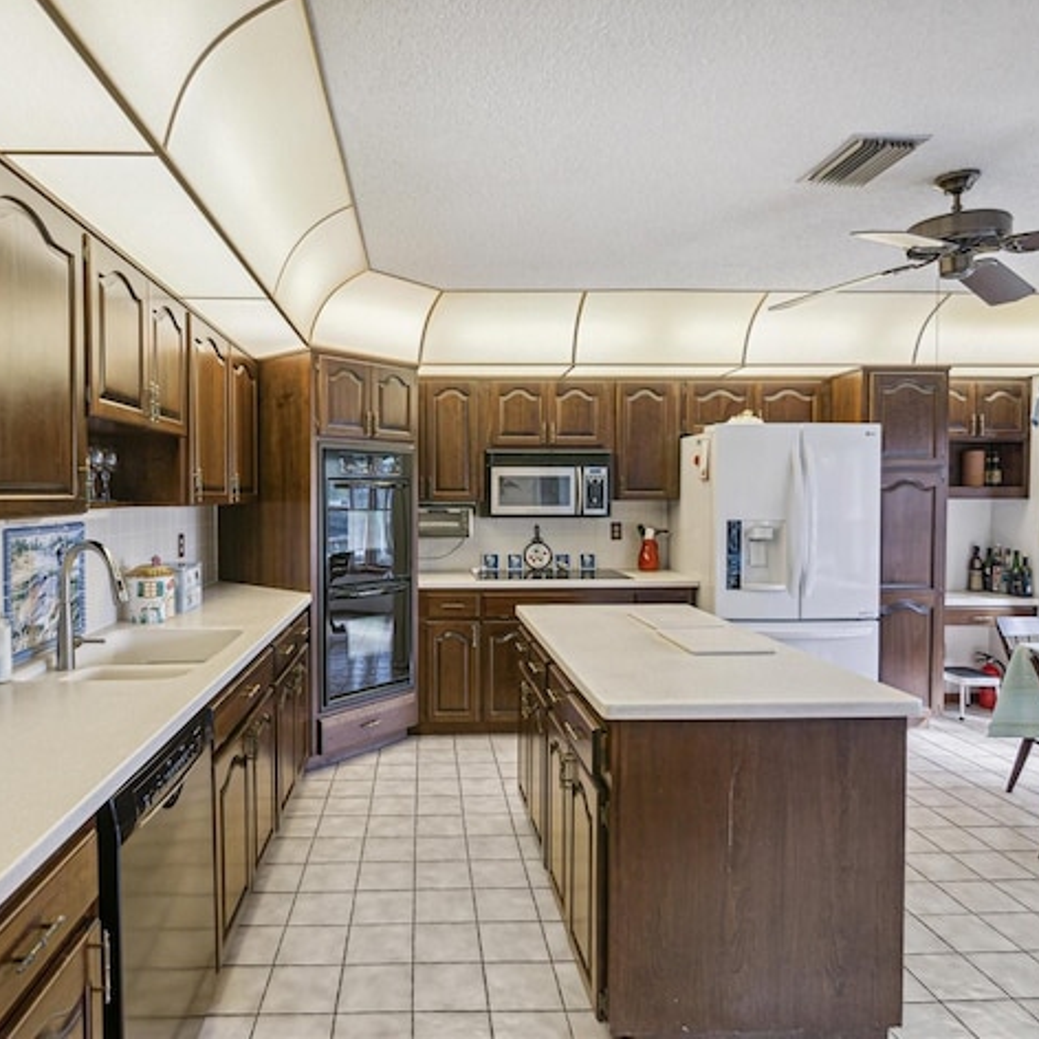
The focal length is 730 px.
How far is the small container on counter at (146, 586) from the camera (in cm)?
289.1
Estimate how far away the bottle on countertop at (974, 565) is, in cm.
507.8
